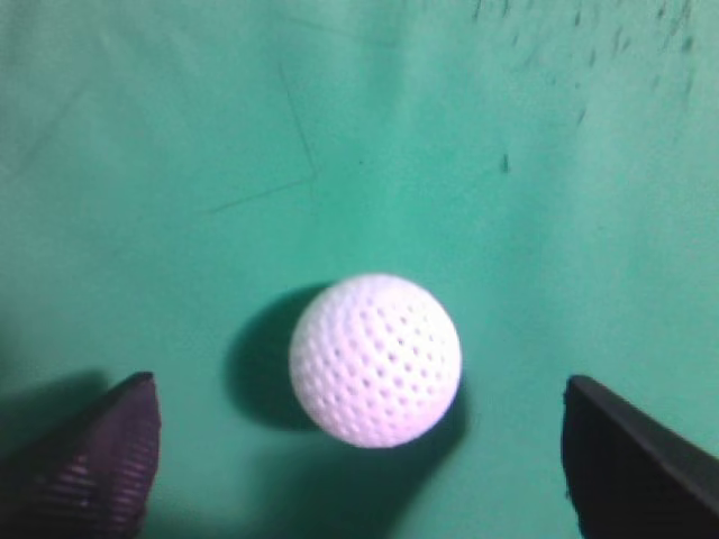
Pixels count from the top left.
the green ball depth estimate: no green ball visible
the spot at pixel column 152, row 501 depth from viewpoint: 0.162 meters
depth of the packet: not in this picture
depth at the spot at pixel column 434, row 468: 0.160 meters
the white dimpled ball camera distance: 0.121 meters
